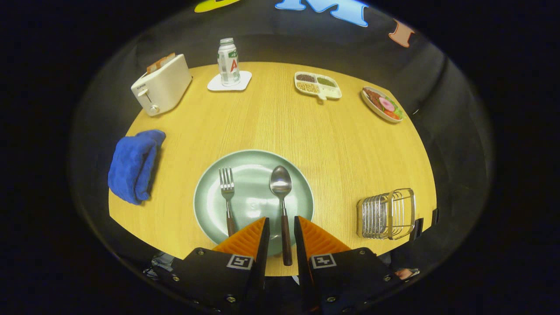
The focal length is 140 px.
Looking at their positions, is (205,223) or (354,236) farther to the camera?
(354,236)

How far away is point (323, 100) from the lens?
386 millimetres

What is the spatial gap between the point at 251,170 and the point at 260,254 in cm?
18.2

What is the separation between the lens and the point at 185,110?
302 millimetres

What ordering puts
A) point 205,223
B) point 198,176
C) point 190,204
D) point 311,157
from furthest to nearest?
1. point 311,157
2. point 198,176
3. point 190,204
4. point 205,223

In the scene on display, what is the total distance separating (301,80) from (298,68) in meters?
0.159

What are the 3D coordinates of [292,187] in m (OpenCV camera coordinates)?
(0.015, 0.055, 0.242)

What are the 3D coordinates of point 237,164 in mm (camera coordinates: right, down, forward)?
(-84, 9, 245)

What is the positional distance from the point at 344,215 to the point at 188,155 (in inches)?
13.86

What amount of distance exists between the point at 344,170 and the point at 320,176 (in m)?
0.061

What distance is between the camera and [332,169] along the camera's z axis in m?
0.285

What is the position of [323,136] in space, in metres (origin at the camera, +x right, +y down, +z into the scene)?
(0.094, -0.064, 0.321)

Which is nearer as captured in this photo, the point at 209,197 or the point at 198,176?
the point at 209,197

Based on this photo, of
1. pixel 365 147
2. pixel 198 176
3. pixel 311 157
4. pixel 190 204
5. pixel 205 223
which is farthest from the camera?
pixel 365 147

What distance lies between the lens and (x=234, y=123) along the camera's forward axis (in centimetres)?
30.3

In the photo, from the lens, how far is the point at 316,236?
0.105 metres

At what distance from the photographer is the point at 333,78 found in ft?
1.555

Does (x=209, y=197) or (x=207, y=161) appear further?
(x=207, y=161)

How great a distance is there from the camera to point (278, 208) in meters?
0.226

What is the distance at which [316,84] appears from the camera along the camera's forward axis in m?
0.405

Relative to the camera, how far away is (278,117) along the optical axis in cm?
32.8

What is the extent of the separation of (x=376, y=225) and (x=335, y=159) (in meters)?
0.182

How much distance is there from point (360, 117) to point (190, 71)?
2.433 ft
